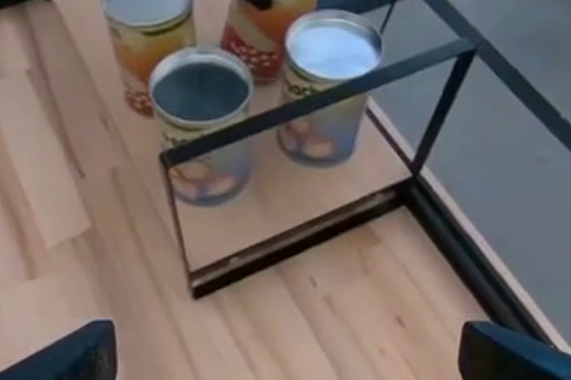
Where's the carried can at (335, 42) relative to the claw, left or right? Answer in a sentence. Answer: With the gripper as reference, the carried can at (335, 42) sits to the right.
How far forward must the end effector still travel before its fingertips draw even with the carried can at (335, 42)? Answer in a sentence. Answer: The fingertips would draw even with the carried can at (335, 42) after a forward move of 32.1 cm.
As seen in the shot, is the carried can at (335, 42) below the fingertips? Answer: No.
